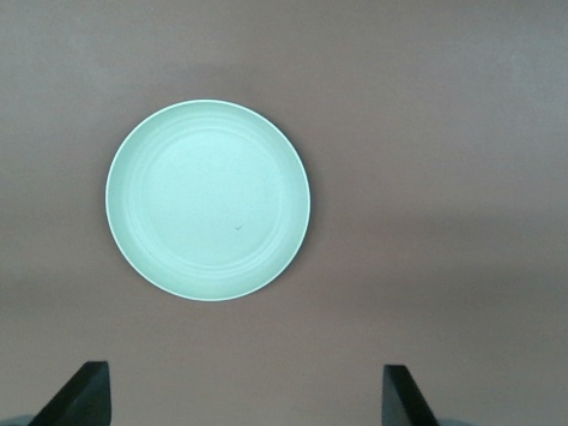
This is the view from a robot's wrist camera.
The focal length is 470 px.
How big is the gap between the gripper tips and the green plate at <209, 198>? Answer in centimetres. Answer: 38.3 cm.
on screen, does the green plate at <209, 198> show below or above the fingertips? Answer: Above.
